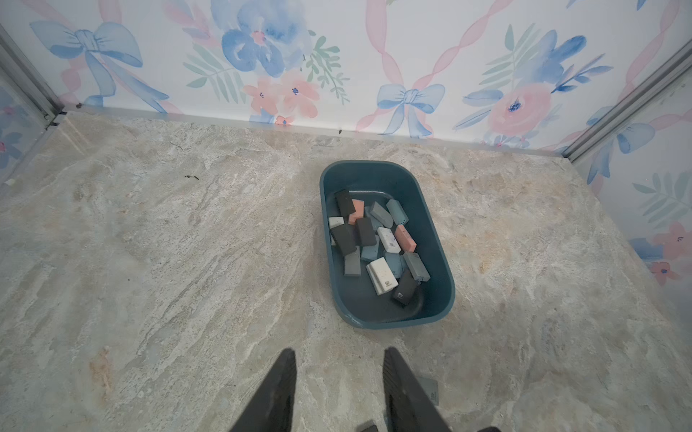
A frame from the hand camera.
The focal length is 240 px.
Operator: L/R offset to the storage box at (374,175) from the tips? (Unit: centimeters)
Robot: I'd say 5.8cm right.
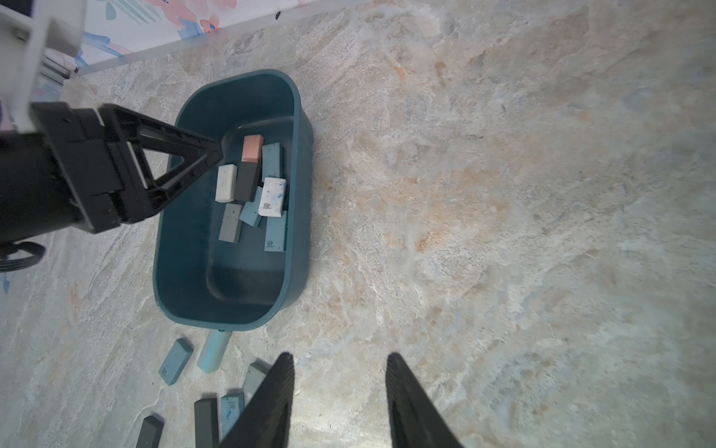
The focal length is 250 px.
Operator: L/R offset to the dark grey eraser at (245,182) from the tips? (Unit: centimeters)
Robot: I'd say 11.7cm left.
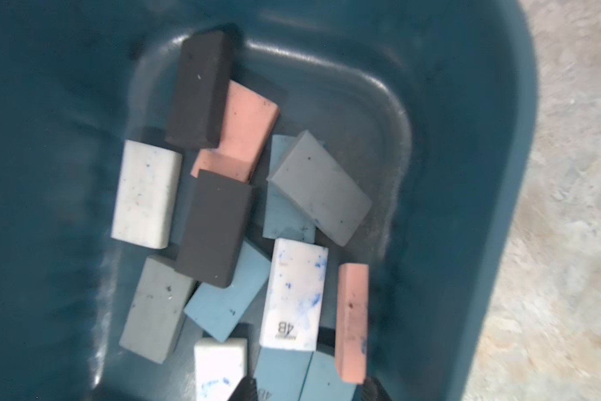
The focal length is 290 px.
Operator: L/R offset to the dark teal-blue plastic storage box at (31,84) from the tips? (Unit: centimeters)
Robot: I'd say 9.7cm left.
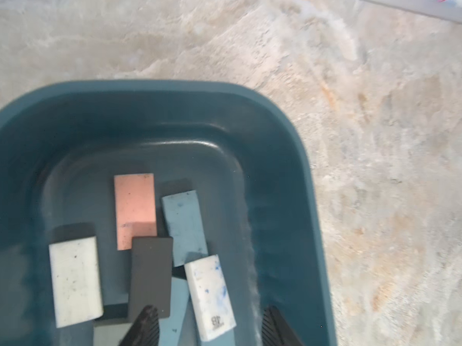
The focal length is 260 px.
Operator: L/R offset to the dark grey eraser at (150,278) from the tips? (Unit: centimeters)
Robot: I'd say 3.7cm left.
